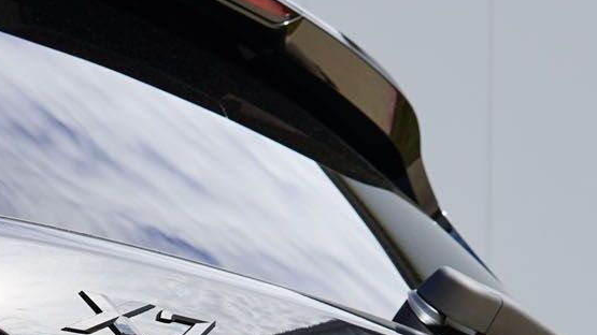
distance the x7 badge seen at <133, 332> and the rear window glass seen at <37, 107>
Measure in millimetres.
304
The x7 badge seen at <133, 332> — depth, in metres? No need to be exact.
2.13
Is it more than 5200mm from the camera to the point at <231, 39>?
no
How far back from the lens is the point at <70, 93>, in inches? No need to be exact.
94
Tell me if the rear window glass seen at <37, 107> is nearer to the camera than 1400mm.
no
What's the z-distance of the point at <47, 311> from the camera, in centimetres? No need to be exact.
208
